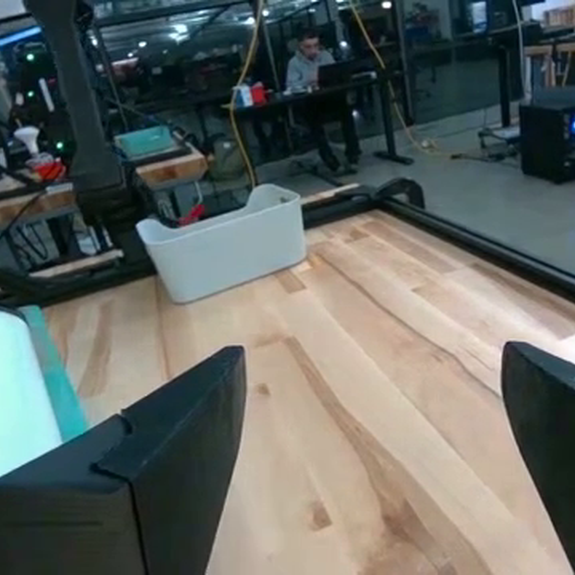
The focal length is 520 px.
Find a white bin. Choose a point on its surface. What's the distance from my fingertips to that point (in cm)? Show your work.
Where the fingertips would meet: at (385, 373), depth ≈ 10.9 cm
White bin: at (213, 254), depth ≈ 60.2 cm
Ahead = object depth − fingertip depth = 60.2 − 10.9 = 49.3 cm
Right of the fingertips ≈ -15.0 cm
Down from the fingertips ≈ -5.2 cm
Total distance = √(ahead² + right² + down²) = √(49.3² + (-15.0)² + (-5.2)²) = 51.8 cm
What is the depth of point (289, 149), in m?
5.119
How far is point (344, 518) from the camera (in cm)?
29.5
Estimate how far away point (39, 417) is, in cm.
19.9
